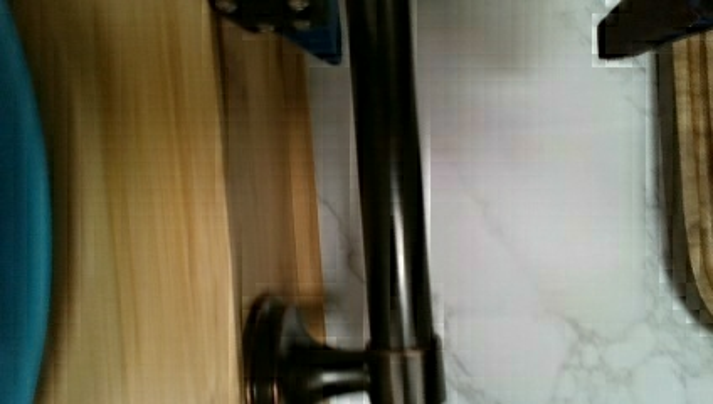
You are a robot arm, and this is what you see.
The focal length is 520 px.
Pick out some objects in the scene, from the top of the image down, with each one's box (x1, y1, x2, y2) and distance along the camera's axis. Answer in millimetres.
1. blue plate: [0, 0, 50, 404]; 109 mm
2. light wooden board: [13, 0, 321, 404]; 130 mm
3. dark metal bar handle: [210, 0, 446, 404]; 164 mm
4. striped wooden cutting board: [658, 32, 713, 311]; 227 mm

